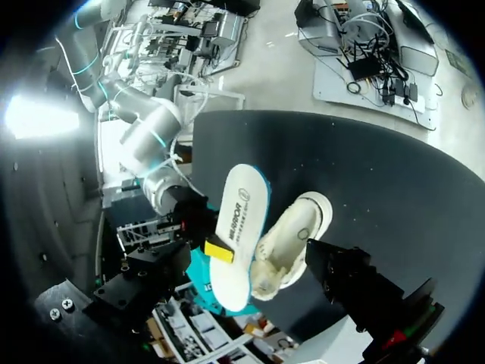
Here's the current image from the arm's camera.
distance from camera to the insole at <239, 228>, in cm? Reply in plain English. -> The distance between the lens and the insole at <239, 228> is 17.8 cm.
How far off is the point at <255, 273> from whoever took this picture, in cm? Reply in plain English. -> In this image, the depth of the point at <255, 273> is roughly 27.9 cm.
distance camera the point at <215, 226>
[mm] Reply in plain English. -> Along the camera's viewing axis, the point at <215, 226> is 253 mm out.
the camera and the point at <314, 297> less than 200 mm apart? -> No
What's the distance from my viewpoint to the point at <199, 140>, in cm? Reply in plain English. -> Relative to the camera, the point at <199, 140> sits at a depth of 62.3 cm.
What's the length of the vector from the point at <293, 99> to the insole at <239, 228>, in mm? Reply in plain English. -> The vector from the point at <293, 99> to the insole at <239, 228> has a length of 1141 mm.
